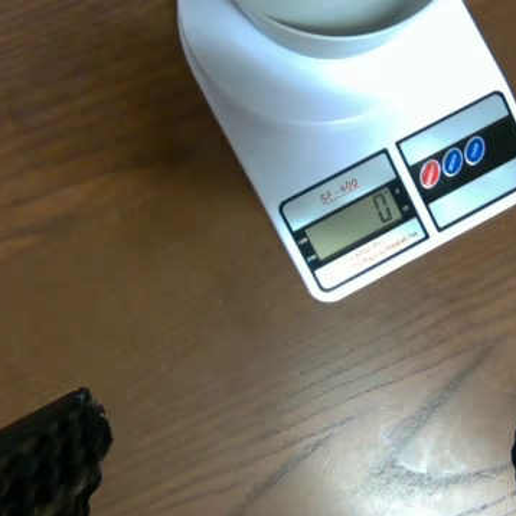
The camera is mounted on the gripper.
How far ahead of your fingertips is the scale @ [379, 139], counting only the way the gripper faces, in cm? Roughly is fine.
19
What side-to-side motion aligns the claw with the scale, in cm? Roughly is fine.
right 3
